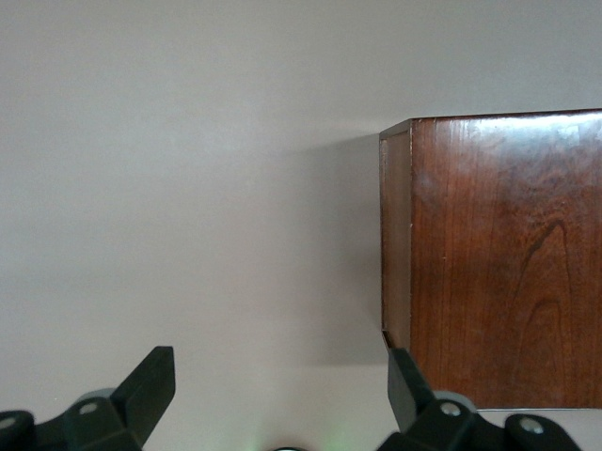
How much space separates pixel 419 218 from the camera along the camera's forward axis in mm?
395

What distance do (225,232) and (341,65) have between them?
1.084 feet

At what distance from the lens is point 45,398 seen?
701 mm

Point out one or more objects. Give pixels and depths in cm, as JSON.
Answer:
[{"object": "box", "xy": [498, 264], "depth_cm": 39.9}]

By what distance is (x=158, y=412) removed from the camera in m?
0.132

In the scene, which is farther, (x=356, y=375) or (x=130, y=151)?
(x=356, y=375)

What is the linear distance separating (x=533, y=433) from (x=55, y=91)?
73.9 cm

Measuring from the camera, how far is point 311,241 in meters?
0.620

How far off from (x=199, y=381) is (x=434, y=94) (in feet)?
2.120

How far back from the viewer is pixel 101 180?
0.618 m

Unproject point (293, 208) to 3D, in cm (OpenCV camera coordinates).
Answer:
(-1.7, -3.6, 61.1)

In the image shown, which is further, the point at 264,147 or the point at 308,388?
the point at 308,388

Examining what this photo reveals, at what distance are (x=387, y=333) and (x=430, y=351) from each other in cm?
17.4

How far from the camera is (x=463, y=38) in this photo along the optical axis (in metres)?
0.550

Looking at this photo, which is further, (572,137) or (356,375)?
(356,375)

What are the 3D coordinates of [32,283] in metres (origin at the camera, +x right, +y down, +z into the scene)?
(-0.495, 0.098, 0.658)

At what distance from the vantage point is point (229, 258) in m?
0.633

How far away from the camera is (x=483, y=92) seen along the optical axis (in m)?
0.563
